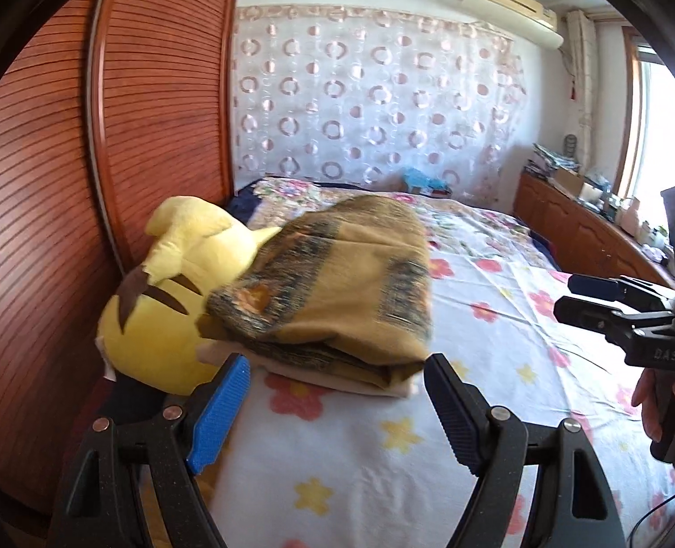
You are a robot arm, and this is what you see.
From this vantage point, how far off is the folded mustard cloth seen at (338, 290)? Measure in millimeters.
Approximately 212 mm
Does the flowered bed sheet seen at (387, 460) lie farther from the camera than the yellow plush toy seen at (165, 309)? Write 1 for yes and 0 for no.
0
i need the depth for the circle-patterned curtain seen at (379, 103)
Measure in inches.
Approximately 62.7 in
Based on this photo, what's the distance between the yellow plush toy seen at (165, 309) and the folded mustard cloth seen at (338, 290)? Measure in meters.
Approximately 0.263 m
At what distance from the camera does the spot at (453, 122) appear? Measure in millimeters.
Approximately 1605 mm
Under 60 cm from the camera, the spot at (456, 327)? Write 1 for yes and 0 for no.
1
